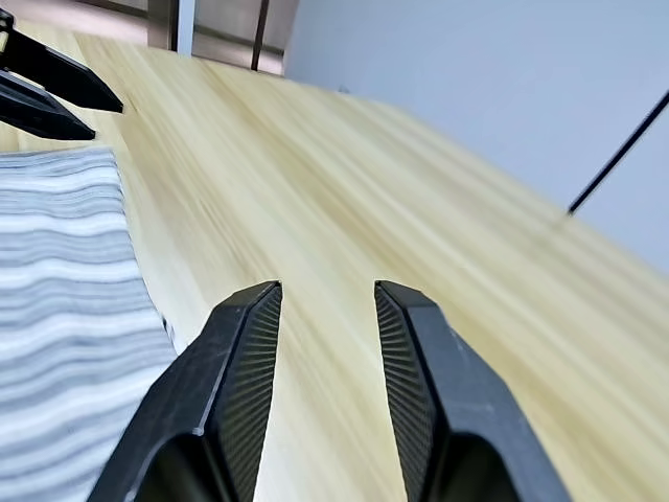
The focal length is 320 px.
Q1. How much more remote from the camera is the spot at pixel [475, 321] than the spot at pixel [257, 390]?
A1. 20.8 centimetres

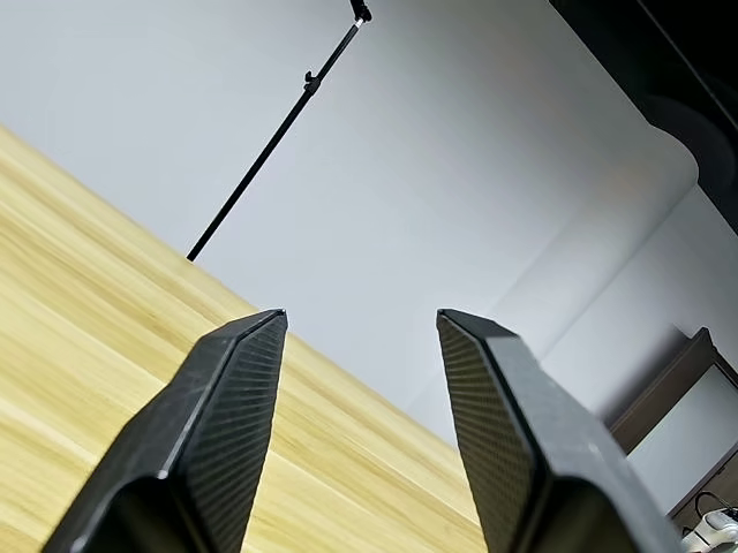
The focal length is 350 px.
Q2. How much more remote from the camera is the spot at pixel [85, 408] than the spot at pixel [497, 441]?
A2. 24.2 centimetres

